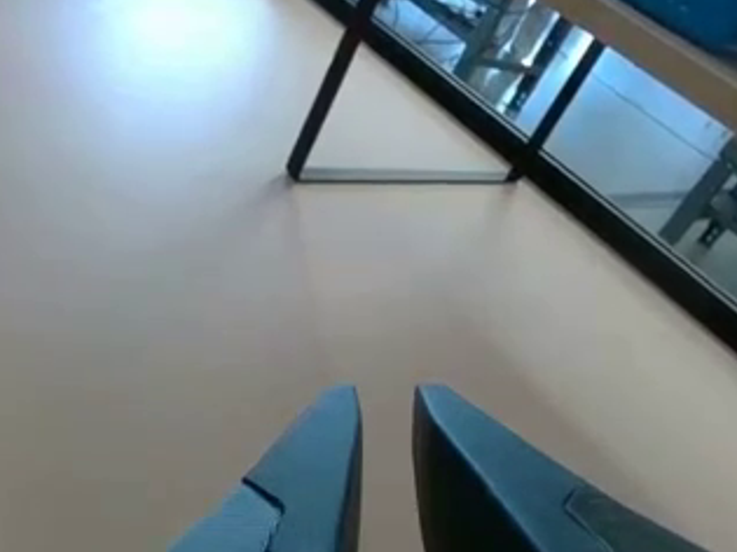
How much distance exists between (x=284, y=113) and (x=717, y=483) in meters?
0.31

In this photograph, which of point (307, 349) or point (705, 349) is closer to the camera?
point (307, 349)

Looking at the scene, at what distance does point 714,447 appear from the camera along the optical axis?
0.37 metres

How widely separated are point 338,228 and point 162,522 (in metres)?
0.20

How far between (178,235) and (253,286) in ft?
0.13

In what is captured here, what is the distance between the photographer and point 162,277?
0.29 metres

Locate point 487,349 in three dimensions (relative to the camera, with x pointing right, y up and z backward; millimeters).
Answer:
(54, -34, -351)

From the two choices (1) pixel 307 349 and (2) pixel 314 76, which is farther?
(2) pixel 314 76

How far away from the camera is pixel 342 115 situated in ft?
1.68

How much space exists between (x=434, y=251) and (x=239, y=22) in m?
0.28

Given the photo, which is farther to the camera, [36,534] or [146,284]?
[146,284]

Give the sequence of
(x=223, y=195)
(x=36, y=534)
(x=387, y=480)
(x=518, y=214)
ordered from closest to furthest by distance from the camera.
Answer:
(x=36, y=534), (x=387, y=480), (x=223, y=195), (x=518, y=214)

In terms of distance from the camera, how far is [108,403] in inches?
9.03

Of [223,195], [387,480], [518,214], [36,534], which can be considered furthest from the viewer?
[518,214]

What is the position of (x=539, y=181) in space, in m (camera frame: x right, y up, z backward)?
(0.123, 0.068, -0.559)

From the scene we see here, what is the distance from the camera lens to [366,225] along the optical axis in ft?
1.31

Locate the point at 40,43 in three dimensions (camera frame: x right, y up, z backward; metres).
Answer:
(-0.177, 0.125, -0.406)

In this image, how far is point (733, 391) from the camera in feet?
1.40

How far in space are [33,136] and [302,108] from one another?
0.644ft

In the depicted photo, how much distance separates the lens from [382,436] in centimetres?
27.2

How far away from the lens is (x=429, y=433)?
0.09 metres

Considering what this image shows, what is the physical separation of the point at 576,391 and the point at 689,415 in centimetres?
7.0

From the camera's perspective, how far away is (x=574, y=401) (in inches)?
13.64
